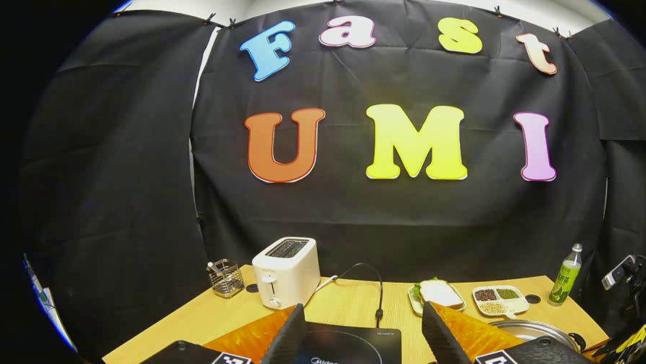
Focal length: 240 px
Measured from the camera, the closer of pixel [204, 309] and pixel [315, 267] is pixel [204, 309].
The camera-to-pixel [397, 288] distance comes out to 564 mm.
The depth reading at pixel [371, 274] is 693 mm.
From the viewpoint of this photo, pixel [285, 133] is 799 mm away.
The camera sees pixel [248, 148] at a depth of 830 mm.
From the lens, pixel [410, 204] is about 683 mm away.
